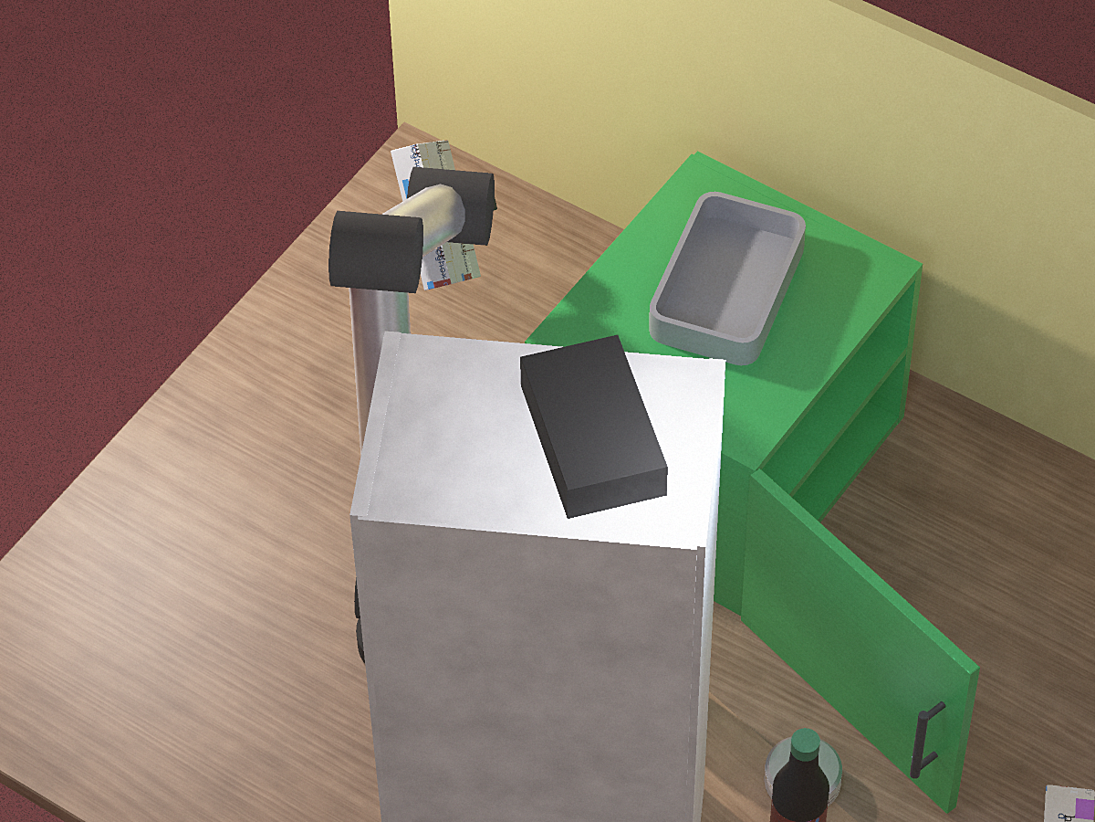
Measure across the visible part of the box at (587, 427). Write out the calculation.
Real size ≈ 9.9 cm
Endpoints: (541, 444), (645, 408)
Size in the image = √((645 - 541)² + (444 - 408)²) = 110 px
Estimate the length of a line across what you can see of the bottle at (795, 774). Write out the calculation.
Real size ≈ 5.3 cm
Endpoints: (776, 773), (826, 778)
Size in the image = √((826 - 776)² + (778 - 773)²) = 50 px
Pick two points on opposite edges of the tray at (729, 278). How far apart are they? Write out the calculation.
Real size ≈ 13.8 cm
Endpoints: (673, 254), (781, 301)
Size in the image = √((781 - 673)² + (301 - 254)²) = 118 px
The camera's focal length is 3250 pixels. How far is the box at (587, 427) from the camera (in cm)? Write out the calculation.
Depth = focal length × real size / size in the image = 3250 × 9.9 / 110 = 292.5 cm
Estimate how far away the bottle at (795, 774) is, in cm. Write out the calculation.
Depth = focal length × real size / size in the image = 3250 × 5.3 / 50 = 344.5 cm
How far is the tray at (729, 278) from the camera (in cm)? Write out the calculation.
Depth = focal length × real size / size in the image = 3250 × 13.8 / 118 = 380.1 cm
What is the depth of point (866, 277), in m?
3.678
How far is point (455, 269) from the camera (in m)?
3.698
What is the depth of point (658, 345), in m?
3.622
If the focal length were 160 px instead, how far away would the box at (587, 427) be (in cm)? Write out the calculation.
Depth = focal length × real size / size in the image = 160 × 9.9 / 110 = 14.4 cm
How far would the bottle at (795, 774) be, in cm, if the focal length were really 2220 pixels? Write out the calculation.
Depth = focal length × real size / size in the image = 2220 × 5.3 / 50 = 235.3 cm
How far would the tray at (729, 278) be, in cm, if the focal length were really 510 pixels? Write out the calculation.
Depth = focal length × real size / size in the image = 510 × 13.8 / 118 = 59.6 cm
